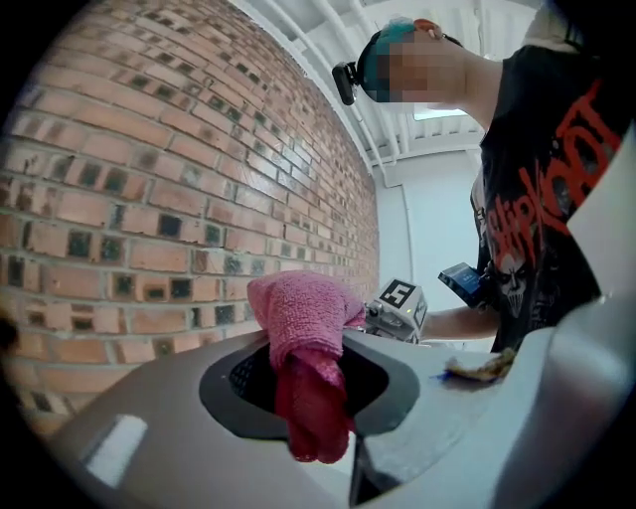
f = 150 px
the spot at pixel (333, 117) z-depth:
907 mm
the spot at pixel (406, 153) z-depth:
1547 mm
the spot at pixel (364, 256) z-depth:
1252 mm
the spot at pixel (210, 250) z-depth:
295 mm
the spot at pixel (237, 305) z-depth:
342 mm
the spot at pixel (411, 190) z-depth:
1634 mm
